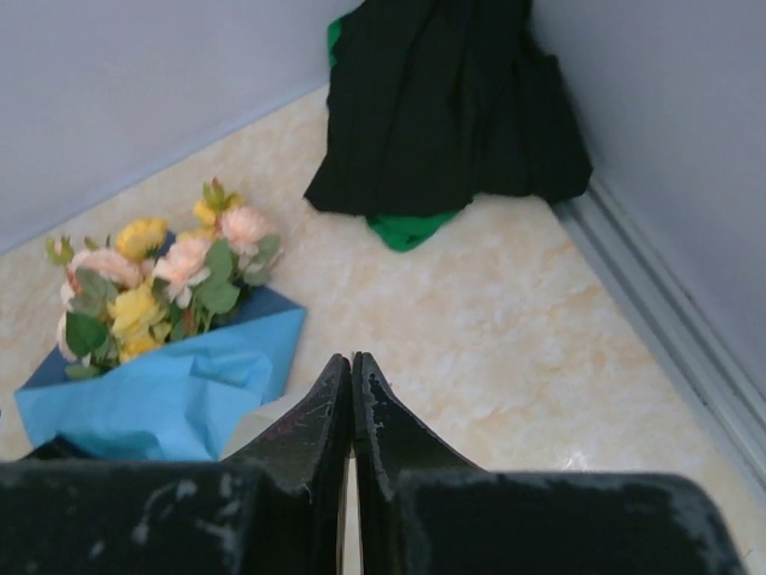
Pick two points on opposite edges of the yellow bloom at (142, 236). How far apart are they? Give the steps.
True span: about 5.6 cm
Edge pixels: (121, 253), (165, 220)
Apparent span = sqrt((165 - 121)^2 + (253 - 220)^2) = 55 px
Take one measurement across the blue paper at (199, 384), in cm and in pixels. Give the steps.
True span: about 24.5 cm
Edge pixels: (28, 437), (293, 356)
Apparent span = sqrt((293 - 28)^2 + (437 - 356)^2) = 277 px
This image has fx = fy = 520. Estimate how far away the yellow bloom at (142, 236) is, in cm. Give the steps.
Depth = focal length * true span / apparent span = 520 * 5.6 / 55 = 52.9 cm
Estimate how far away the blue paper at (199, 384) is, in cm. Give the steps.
Depth = focal length * true span / apparent span = 520 * 24.5 / 277 = 46.0 cm
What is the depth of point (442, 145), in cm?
48.8
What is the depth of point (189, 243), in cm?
50.3
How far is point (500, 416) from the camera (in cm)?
46.2
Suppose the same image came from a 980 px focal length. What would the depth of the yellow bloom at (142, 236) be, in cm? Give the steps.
Depth = focal length * true span / apparent span = 980 * 5.6 / 55 = 99.8 cm
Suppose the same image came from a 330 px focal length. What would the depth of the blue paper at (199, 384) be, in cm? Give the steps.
Depth = focal length * true span / apparent span = 330 * 24.5 / 277 = 29.2 cm
